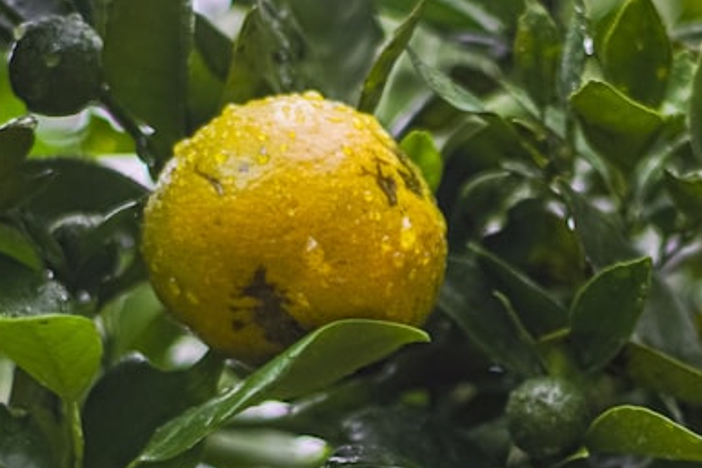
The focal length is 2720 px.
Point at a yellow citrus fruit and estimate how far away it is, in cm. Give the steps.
Pixel: (291, 224)
Opposite edges: (146, 235), (441, 217)
Apparent span = √((441 - 146)² + (235 - 217)²) = 296 px
True span ≈ 6.4 cm
Depth = focal length × true span / apparent span = 2720 × 6.4 / 296 = 58.8 cm
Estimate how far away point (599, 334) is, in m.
0.620
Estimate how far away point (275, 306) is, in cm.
59.0
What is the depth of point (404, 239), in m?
0.595
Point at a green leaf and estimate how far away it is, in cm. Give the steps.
Pixel: (286, 379)
Opposite edges: (140, 456), (413, 328)
Apparent span = √((413 - 140)² + (456 - 328)²) = 302 px
True span ≈ 6.3 cm
Depth = focal length × true span / apparent span = 2720 × 6.3 / 302 = 56.7 cm
